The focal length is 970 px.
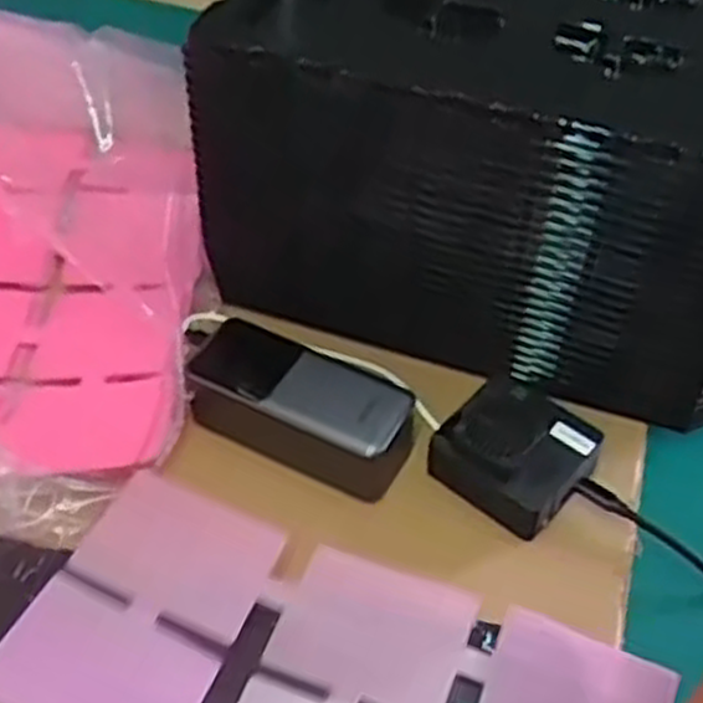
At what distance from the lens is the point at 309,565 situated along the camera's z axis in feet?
1.627

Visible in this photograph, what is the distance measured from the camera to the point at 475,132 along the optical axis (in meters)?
0.499

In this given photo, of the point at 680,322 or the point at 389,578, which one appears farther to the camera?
the point at 680,322

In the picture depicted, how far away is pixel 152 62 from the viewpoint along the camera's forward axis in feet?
2.262

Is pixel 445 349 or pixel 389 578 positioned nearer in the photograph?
pixel 389 578

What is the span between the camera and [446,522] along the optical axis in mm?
559

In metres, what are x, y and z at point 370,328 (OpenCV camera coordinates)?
(0.013, -0.015, 0.655)

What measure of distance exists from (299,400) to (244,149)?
0.494ft

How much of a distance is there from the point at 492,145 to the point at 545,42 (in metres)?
0.105

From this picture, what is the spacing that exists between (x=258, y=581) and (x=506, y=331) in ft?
0.828

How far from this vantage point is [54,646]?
0.431m

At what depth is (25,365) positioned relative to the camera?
62.3cm

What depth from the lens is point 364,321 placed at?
25.68 inches

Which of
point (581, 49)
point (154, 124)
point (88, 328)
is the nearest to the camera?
point (581, 49)

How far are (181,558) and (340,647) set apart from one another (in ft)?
0.298

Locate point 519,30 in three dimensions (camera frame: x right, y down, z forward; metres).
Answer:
(0.099, -0.187, 0.570)

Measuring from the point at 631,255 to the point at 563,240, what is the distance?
0.210 feet

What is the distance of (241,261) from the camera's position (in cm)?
63.2

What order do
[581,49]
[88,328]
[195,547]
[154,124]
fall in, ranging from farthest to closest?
1. [154,124]
2. [88,328]
3. [581,49]
4. [195,547]

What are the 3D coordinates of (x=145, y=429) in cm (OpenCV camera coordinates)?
(-11.9, 4.5, 56.4)

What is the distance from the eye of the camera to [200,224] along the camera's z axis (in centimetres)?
63.3

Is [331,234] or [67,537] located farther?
[331,234]

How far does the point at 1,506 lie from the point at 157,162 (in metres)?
0.271
